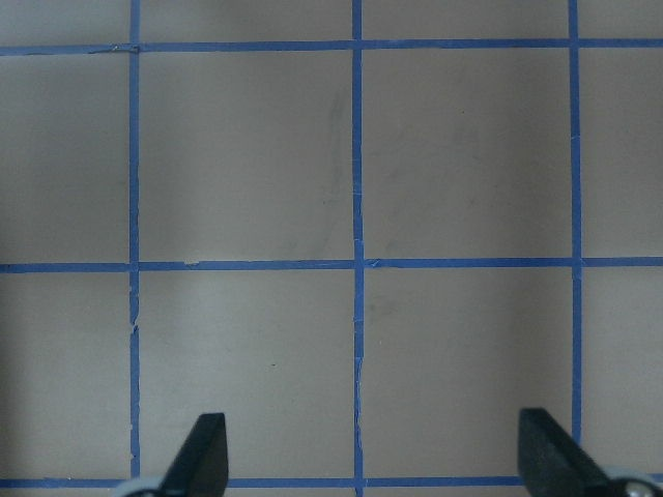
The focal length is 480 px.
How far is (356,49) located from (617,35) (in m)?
0.28

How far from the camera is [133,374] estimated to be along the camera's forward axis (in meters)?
0.52

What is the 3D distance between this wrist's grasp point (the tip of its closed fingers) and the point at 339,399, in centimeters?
37.4

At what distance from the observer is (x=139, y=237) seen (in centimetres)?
51.9

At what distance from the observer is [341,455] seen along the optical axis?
0.52m

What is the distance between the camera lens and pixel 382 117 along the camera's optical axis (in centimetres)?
51.8

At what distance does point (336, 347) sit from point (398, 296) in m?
0.09

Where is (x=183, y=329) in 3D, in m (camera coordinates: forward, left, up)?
(0.520, 0.161, -0.086)

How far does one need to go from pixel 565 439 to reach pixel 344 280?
398 millimetres

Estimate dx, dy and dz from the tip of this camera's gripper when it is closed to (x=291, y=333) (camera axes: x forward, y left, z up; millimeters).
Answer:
(359, 57, -33)

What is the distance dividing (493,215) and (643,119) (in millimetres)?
193

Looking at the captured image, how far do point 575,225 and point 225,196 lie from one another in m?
0.38

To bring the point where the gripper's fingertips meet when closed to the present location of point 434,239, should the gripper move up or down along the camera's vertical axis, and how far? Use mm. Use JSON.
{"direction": "up", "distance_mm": 69}

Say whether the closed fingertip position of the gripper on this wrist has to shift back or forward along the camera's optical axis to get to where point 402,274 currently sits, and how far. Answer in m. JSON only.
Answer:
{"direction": "forward", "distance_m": 0.358}

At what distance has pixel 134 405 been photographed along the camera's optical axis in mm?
520

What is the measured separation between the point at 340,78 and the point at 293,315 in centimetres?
26.0

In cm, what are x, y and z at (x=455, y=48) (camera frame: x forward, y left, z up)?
(51.7, -13.2, 21.7)

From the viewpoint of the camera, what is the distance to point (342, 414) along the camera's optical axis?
20.46 inches

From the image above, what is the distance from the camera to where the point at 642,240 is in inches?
20.36

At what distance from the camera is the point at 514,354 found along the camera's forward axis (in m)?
0.52

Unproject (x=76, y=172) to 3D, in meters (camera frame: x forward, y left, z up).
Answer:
(0.519, 0.278, 0.084)

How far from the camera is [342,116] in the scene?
51.8cm
